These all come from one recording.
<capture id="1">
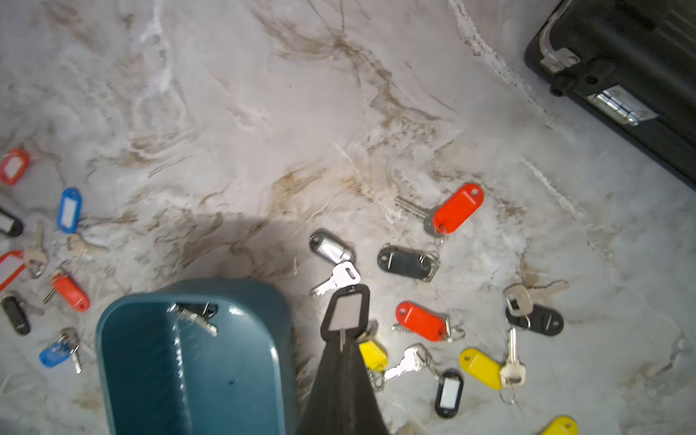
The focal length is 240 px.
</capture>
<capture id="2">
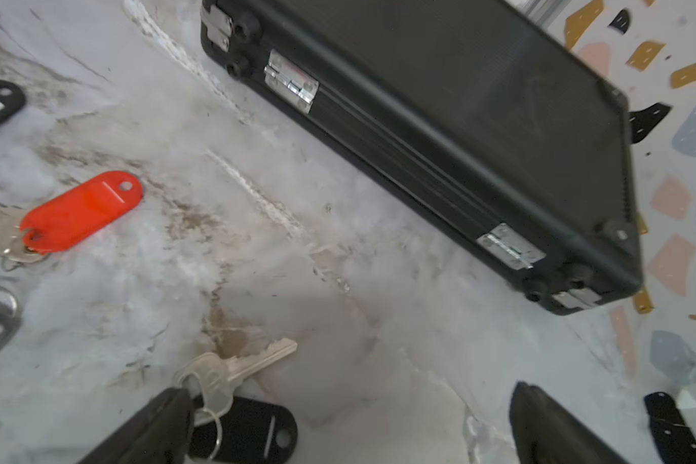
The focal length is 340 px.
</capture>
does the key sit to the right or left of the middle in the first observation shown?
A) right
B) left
A)
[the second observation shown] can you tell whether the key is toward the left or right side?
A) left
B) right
A)
